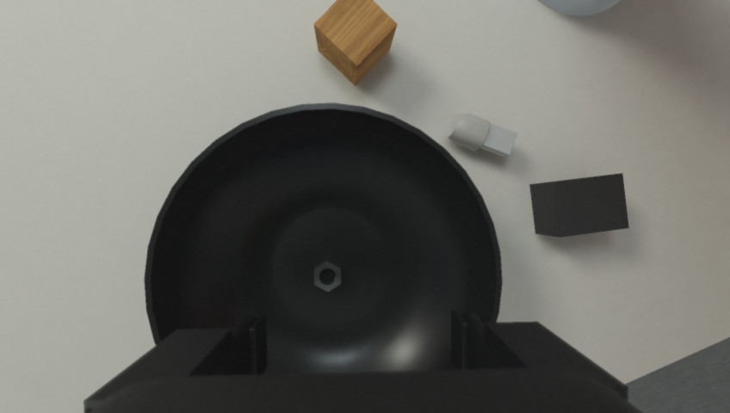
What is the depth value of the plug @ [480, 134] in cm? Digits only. 20.8
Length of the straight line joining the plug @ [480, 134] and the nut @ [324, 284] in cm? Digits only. 13.1
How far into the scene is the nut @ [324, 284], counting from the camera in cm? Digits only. 21.0
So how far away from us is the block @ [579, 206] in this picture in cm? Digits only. 20.4
